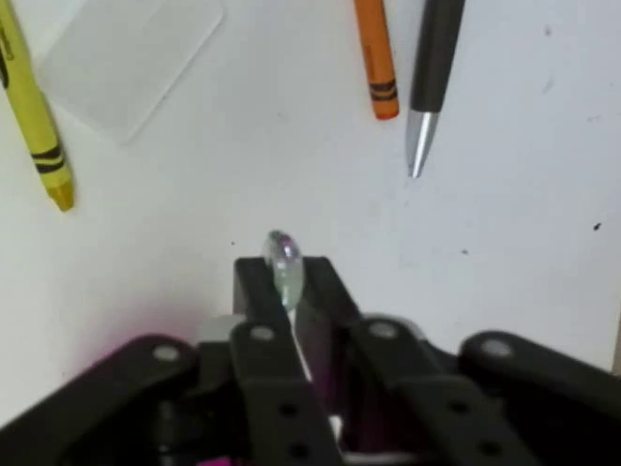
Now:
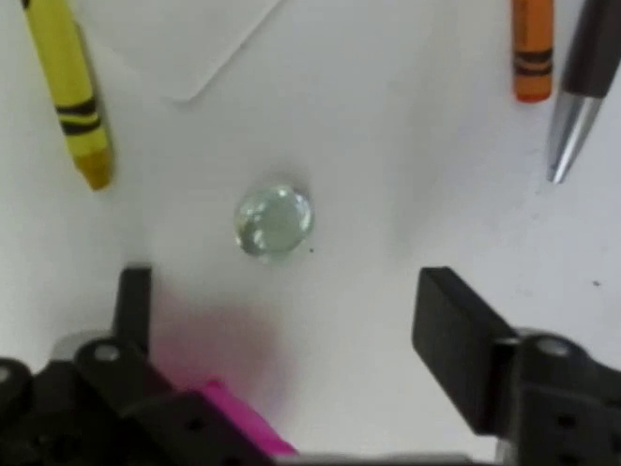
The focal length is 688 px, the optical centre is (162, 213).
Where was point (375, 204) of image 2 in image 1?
[278, 205]
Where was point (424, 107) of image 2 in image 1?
[305, 130]
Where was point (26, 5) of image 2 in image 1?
[6, 85]
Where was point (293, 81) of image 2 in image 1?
[204, 120]
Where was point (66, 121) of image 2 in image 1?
[39, 164]
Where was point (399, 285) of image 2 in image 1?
hidden
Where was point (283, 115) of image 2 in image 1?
[199, 146]
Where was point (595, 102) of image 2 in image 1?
[433, 116]
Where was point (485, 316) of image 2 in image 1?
moved
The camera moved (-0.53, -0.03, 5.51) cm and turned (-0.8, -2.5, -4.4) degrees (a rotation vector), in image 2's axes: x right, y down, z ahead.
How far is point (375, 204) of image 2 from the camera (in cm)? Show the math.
Same point in image 1: (278, 205)
Lens distortion: small
Without the rotation = (278, 205) rotated by (0.8, 2.5, 4.4) degrees = (310, 205)
Disparity in x = 310 - 375 = -65 px
Pixels from centre = 310 - 162 = 148 px
Depth = (focal length · move right - pixels from centre · move ahead) / disparity = (688 · (-0.53) - 148 · 5.51) / (-65) = (-364.64 - 815.48) / (-65) = -1180.12 / (-65) = 18.2 cm
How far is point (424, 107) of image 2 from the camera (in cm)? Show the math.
Same point in image 1: (305, 130)
Lens distortion: small
Without the rotation = (305, 130) rotated by (0.8, 2.5, 4.4) degrees = (343, 132)
Disparity in x = 343 - 424 = -81 px
Pixels from centre = 343 - 162 = 181 px
Depth = (focal length · move right - pixels from centre · move ahead) / disparity = (688 · (-0.53) - 181 · 5.51) / (-81) = (-364.64 - 997.31) / (-81) = -1361.95 / (-81) = 16.8 cm
